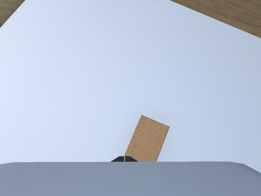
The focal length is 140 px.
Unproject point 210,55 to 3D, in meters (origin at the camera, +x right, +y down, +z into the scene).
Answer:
(0.160, -0.085, 0.275)

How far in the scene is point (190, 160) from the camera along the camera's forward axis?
238 millimetres

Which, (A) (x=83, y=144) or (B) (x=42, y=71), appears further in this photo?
(B) (x=42, y=71)

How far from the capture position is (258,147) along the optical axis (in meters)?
0.227

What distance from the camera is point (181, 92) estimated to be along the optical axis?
0.267 metres

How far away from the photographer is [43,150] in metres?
0.281

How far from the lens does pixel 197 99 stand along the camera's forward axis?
25.9cm

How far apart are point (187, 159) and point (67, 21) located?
1.344 ft

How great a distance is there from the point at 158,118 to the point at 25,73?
32.8 cm

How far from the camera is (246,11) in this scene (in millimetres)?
1287

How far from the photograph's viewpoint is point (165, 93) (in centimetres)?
27.1

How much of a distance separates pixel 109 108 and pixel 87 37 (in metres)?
0.181

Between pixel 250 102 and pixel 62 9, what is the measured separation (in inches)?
18.57

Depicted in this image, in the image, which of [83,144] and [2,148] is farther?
[2,148]

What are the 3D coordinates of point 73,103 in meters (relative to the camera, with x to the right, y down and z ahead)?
(-0.122, 0.011, 0.296)

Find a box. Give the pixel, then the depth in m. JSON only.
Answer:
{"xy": [146, 140], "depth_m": 0.219}

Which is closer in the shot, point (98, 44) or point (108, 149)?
point (108, 149)

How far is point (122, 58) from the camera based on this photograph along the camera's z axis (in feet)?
0.993
